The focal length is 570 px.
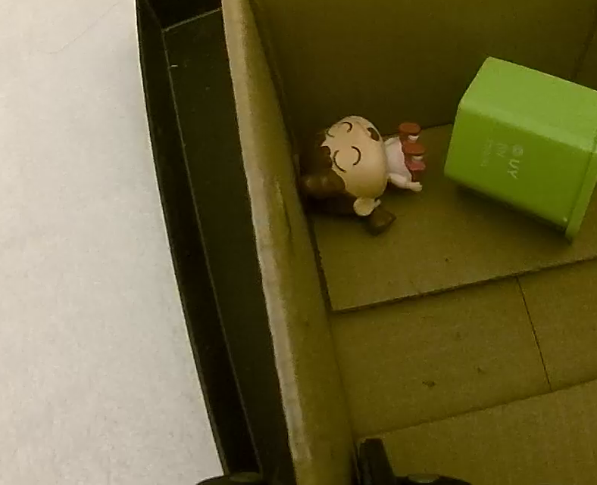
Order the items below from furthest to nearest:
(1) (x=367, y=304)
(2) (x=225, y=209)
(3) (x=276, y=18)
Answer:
(2) (x=225, y=209), (1) (x=367, y=304), (3) (x=276, y=18)

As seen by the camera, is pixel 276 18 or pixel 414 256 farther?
pixel 414 256

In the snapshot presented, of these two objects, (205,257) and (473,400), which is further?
(205,257)

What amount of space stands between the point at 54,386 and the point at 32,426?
0.02 meters

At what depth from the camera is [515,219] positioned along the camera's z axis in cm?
19.7

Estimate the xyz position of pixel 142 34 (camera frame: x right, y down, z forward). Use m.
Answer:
(-0.073, -0.099, 0.245)

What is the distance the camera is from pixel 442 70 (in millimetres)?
195

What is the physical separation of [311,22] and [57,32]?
201mm

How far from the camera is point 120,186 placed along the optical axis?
0.24 meters

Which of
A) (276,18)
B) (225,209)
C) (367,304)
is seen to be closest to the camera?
(276,18)

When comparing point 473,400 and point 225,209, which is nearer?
point 473,400

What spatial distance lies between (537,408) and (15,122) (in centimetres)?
28.0

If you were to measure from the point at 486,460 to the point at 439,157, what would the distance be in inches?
4.47

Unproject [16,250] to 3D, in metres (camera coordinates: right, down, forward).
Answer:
(-0.131, 0.000, 0.239)

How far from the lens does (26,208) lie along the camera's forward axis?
248 mm

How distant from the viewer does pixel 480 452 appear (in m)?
0.17

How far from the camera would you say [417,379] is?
181mm

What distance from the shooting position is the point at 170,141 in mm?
232

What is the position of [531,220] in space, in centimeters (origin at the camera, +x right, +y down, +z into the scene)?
(8.5, -1.0, 19.6)

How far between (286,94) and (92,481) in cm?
16.1

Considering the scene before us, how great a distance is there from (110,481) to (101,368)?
0.147ft

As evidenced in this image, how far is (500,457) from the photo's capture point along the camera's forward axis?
165mm

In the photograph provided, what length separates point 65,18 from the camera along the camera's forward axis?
300 millimetres
